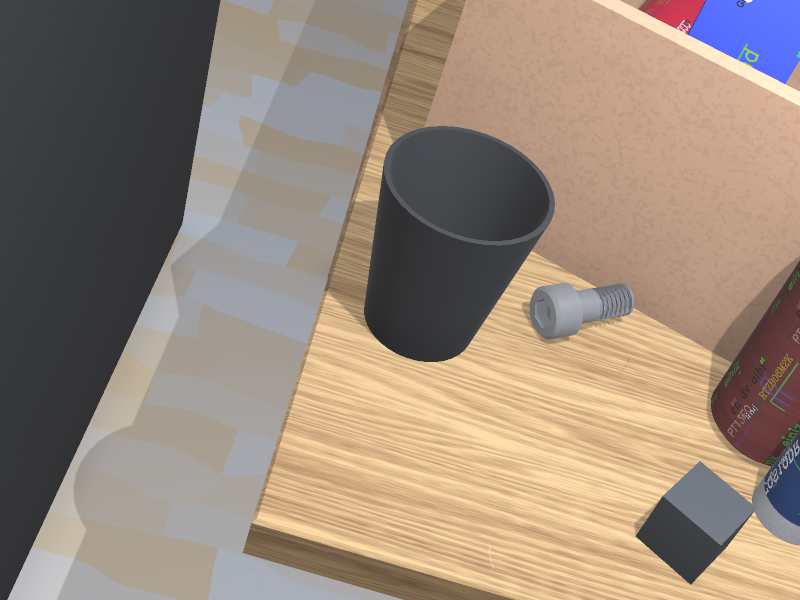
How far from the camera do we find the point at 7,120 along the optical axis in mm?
776

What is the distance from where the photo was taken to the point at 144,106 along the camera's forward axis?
46.94 inches

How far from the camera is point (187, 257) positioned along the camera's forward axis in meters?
1.653

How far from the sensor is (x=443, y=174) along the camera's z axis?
679 mm

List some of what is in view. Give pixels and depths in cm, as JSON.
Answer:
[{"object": "bolt", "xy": [576, 308], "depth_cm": 70.3}, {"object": "cup", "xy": [439, 267], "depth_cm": 62.0}]

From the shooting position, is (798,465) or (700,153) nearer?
(798,465)

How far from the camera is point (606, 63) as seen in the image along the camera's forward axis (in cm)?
67.6

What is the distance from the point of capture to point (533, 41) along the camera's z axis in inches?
27.19

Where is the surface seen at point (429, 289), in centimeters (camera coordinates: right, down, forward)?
(1.5, -0.5, 63.4)

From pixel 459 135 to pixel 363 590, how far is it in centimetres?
81.2

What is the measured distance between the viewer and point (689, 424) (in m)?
0.701

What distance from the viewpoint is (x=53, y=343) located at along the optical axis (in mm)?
1106

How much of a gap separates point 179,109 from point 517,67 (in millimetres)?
762

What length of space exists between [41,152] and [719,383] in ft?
1.610

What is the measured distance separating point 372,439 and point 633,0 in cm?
54.1

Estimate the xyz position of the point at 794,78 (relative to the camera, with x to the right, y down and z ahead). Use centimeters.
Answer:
(31.7, -17.8, 99.8)

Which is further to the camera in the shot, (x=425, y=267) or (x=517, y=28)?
(x=517, y=28)

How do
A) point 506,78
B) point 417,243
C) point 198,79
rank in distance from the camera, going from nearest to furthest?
point 417,243 → point 506,78 → point 198,79
